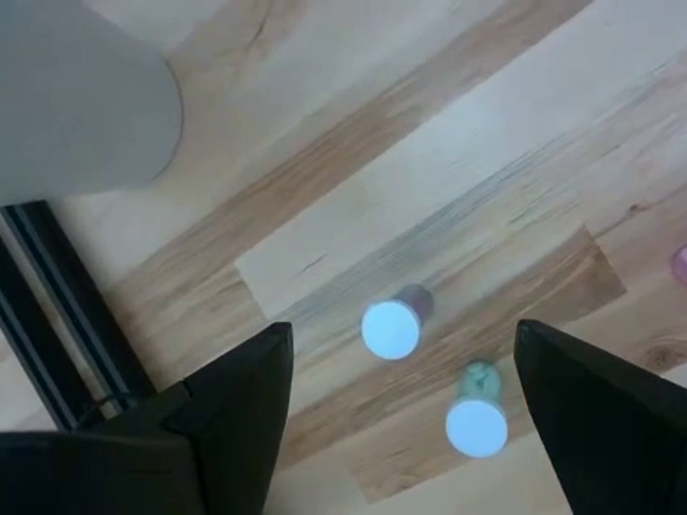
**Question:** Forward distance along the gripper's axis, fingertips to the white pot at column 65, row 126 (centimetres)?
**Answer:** 12

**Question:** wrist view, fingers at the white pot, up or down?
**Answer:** up

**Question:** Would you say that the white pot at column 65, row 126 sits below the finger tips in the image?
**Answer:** no

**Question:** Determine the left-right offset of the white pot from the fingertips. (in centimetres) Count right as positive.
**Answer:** -15

